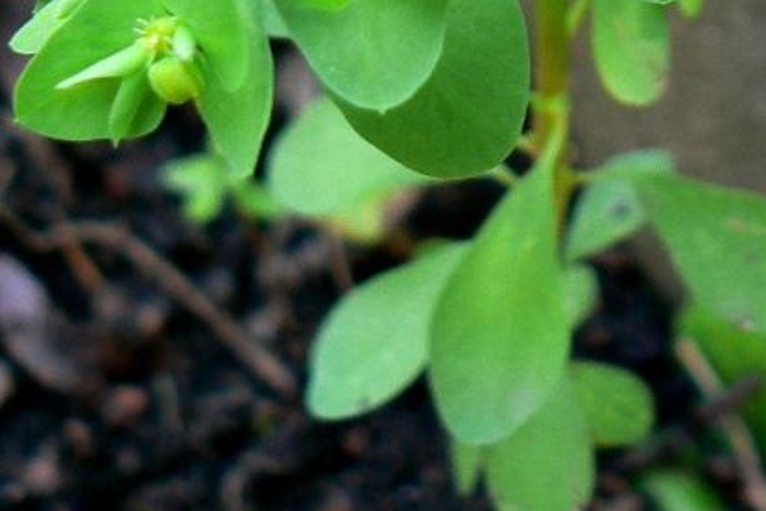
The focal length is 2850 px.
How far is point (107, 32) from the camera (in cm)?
16.7
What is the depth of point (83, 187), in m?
0.266
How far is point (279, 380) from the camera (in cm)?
24.9
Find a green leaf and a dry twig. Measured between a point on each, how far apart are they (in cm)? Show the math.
Green leaf: at (502, 320), depth ~ 20.2 cm
Dry twig: at (178, 292), depth ~ 25.7 cm
Gap across the image ~ 3.0 cm
Depth gap = 25.7 - 20.2 = 5.5 cm
Total distance = sqrt(gap across the image**2 + depth gap**2) = sqrt(3.0**2 + 5.5**2) = 6.3 cm
